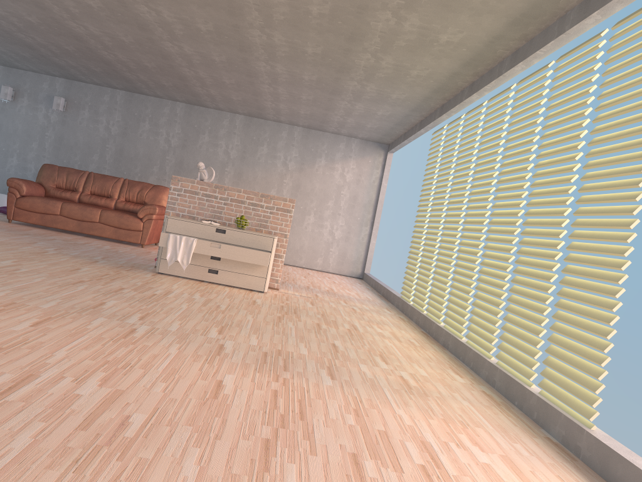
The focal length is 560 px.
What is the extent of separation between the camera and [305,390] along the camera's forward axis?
2.79 m

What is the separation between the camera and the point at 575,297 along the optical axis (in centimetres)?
289

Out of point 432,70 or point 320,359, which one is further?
point 432,70

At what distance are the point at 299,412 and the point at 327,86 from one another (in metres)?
4.99

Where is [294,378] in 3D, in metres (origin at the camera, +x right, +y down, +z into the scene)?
(-0.14, 0.73, 2.96)

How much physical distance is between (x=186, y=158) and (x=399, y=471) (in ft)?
28.1

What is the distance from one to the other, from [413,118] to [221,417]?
6.03m

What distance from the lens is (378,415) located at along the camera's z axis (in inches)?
103

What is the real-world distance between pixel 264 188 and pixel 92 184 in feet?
9.34

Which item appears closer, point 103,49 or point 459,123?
point 459,123

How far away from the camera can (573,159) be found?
3182 mm

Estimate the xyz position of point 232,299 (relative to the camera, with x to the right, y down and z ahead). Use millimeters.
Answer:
(-809, 538, 5103)

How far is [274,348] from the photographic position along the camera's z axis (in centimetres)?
355

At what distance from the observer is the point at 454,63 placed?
498 centimetres

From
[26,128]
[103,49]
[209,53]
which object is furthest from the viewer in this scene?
[26,128]

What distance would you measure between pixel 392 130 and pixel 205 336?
586 cm

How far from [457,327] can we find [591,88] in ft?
7.22

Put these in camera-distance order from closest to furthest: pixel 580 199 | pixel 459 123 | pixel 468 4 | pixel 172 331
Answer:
pixel 580 199, pixel 172 331, pixel 468 4, pixel 459 123

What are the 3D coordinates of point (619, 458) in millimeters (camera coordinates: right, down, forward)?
(1220, 889, 2275)

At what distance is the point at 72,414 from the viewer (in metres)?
1.97

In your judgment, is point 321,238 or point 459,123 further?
point 321,238

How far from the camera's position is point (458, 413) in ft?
9.47

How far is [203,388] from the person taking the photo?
8.23 feet
